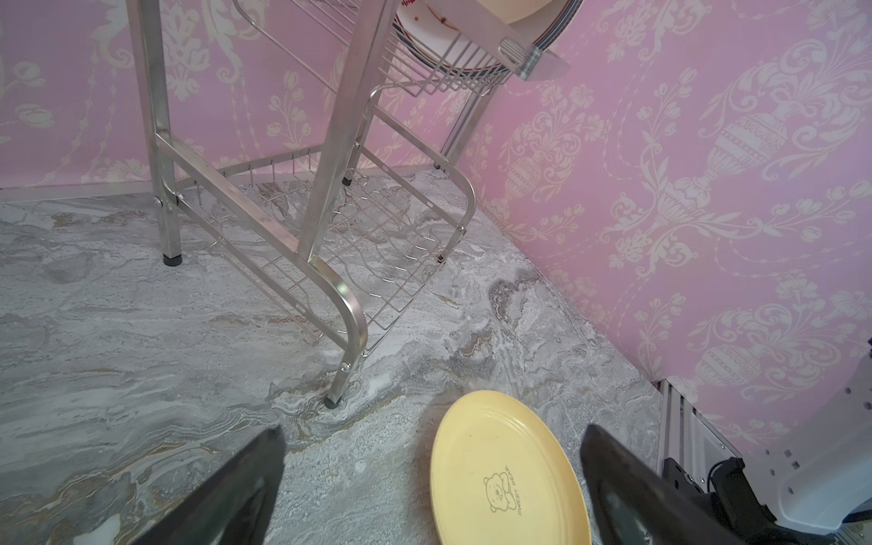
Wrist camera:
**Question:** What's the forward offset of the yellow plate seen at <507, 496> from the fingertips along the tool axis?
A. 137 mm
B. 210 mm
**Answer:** A

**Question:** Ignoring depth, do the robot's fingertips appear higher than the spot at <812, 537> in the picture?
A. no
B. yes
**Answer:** B

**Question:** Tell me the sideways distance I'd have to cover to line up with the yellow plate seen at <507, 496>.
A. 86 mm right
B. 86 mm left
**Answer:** A

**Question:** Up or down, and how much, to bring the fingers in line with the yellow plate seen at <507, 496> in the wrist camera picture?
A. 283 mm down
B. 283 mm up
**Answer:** A

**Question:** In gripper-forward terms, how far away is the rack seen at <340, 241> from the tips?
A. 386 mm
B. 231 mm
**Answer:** A

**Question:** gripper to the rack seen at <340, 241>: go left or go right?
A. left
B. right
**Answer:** A

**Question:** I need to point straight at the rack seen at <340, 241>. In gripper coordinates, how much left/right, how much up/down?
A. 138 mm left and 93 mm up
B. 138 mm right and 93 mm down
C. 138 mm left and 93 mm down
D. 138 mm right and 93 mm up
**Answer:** C

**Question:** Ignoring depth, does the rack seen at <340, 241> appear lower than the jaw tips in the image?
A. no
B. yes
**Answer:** A

